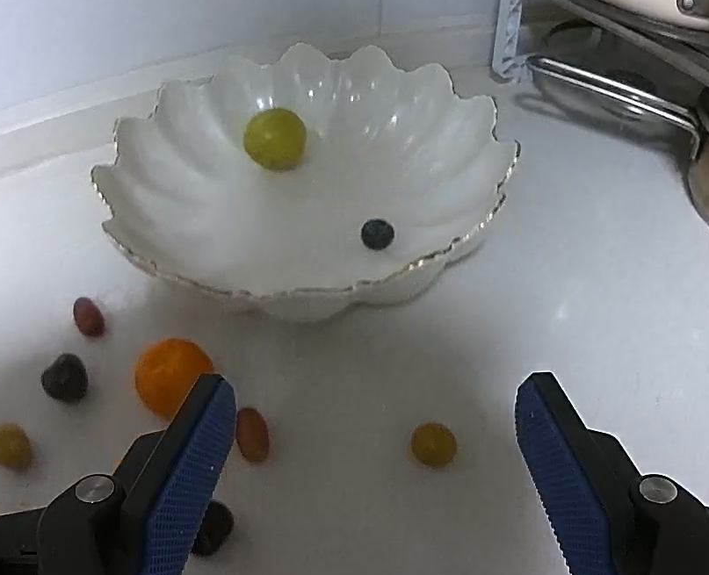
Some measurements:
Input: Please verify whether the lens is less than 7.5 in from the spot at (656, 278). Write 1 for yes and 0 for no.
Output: 0
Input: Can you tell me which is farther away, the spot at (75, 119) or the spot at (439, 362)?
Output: The spot at (75, 119)
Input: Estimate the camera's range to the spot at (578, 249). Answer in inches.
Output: 14.5 in
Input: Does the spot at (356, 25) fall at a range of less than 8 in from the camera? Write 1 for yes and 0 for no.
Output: 0
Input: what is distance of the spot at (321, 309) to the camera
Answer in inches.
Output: 10.9 in
